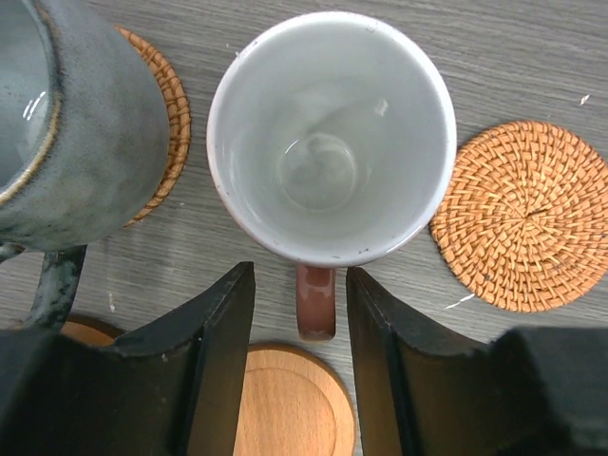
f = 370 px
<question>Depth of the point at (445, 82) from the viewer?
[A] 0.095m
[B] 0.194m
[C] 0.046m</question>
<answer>[B] 0.194m</answer>
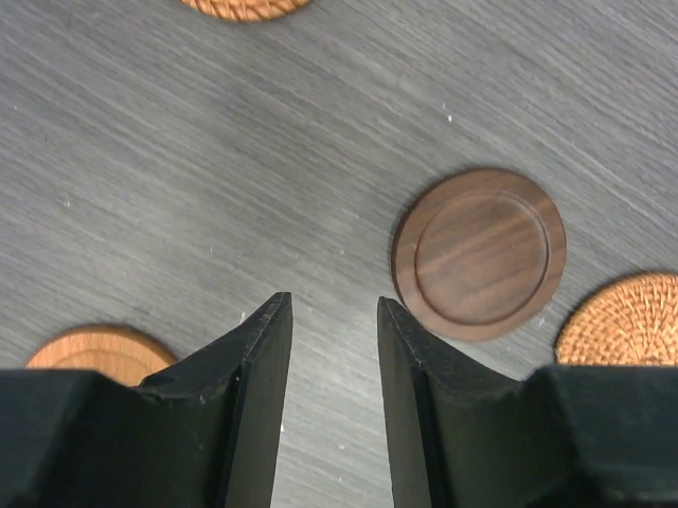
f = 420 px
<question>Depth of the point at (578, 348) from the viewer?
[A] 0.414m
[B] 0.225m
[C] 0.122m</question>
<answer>[B] 0.225m</answer>
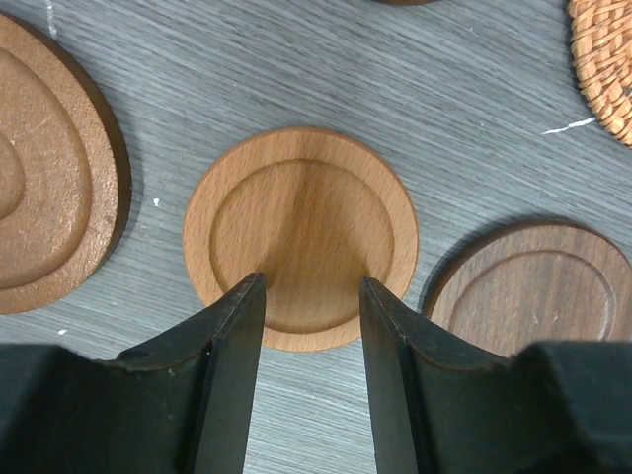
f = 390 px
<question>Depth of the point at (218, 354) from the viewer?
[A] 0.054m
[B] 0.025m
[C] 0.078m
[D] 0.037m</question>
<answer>[C] 0.078m</answer>
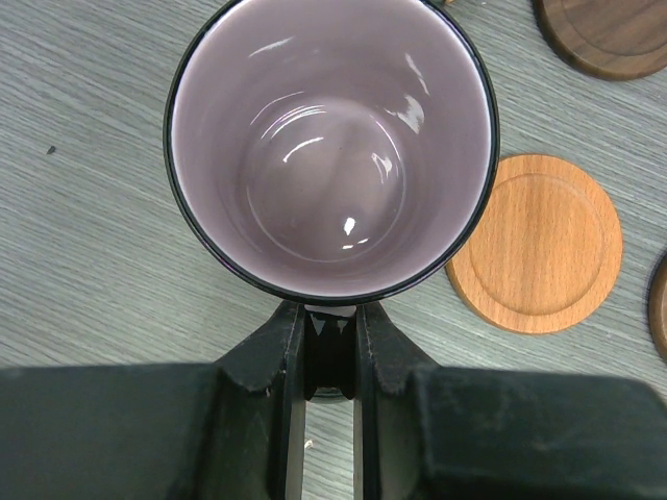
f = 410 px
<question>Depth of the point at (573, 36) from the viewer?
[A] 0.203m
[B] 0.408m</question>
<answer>[A] 0.203m</answer>
